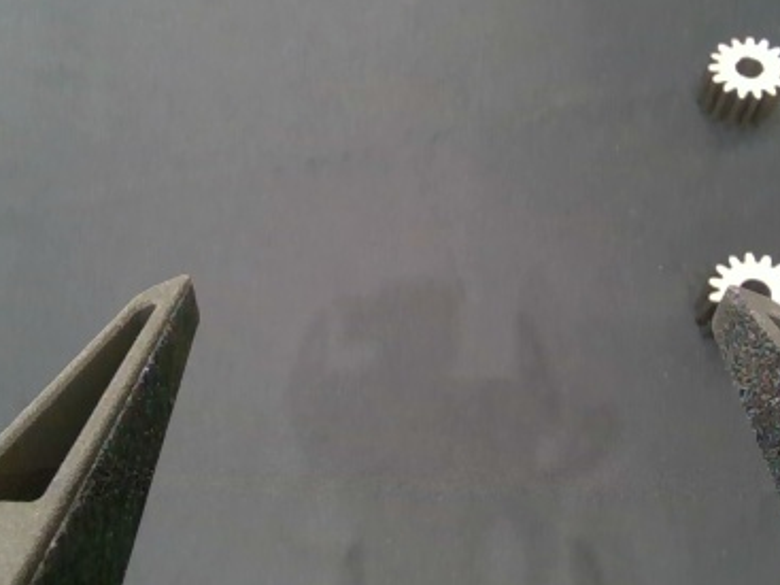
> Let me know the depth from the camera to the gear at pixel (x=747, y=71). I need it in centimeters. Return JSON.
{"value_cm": 38.1}
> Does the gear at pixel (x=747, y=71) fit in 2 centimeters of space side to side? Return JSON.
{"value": false}
